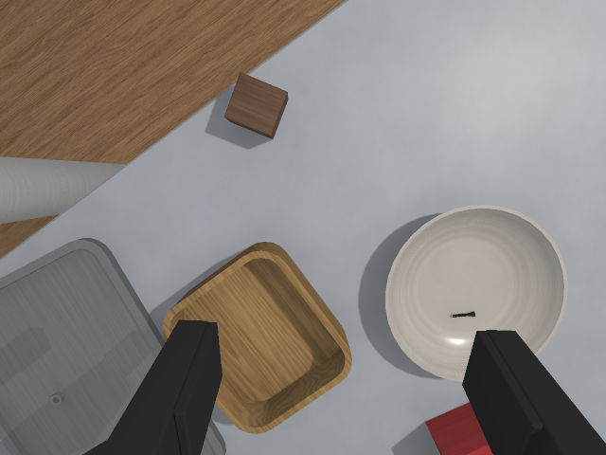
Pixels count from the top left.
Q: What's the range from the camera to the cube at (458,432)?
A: The picture puts the cube at (458,432) at a depth of 33.8cm.
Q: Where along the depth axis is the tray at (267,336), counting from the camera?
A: The camera's distance to the tray at (267,336) comes out to 35.1cm.
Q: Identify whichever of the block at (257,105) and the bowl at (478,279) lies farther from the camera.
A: Of the block at (257,105) and the bowl at (478,279), the more distant from the viewpoint is the bowl.
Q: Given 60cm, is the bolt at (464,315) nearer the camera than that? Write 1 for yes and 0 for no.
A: 1
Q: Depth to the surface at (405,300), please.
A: The scene depth at the surface at (405,300) is 34.1cm.
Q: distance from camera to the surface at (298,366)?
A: The distance from the camera to the surface at (298,366) is 35.6cm.
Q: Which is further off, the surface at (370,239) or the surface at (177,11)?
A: Ranking the surface at (370,239) and the surface at (177,11) by depth, the farther comes out as the surface at (177,11).
